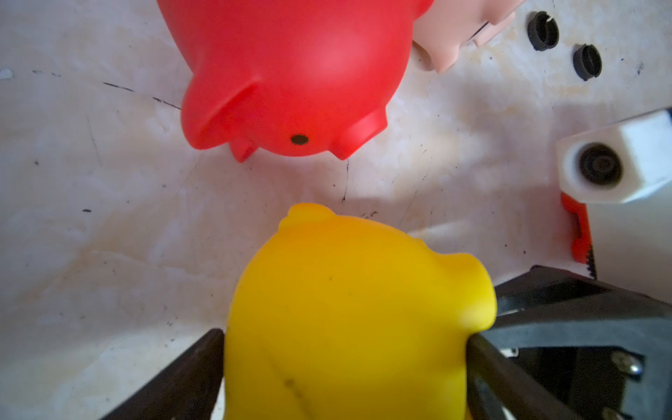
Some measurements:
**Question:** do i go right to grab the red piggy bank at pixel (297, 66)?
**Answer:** Nope.

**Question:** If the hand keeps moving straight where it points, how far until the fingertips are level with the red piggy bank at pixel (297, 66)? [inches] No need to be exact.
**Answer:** 1in or so.

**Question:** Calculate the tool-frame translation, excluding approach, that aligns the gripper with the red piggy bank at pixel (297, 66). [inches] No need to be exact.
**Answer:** You'd move 1in to the left and 4in up.

